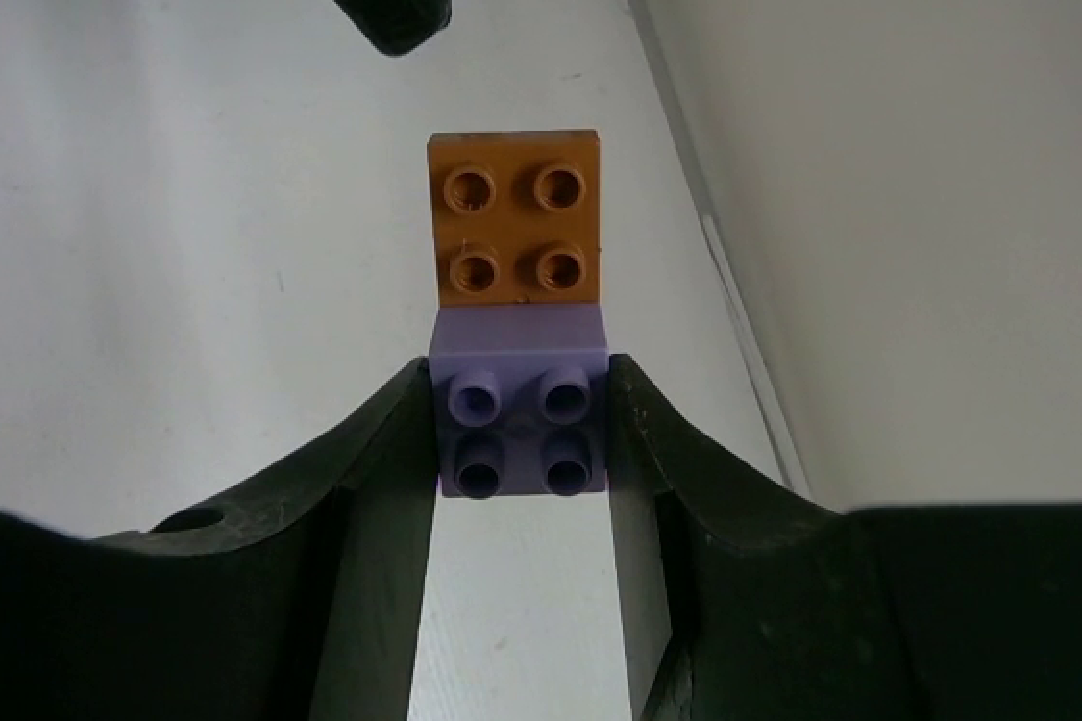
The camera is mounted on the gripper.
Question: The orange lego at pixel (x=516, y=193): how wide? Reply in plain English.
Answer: The orange lego at pixel (x=516, y=193): about 31 millimeters.

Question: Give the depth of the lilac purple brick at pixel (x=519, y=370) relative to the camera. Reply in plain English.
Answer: 132 millimeters, roughly.

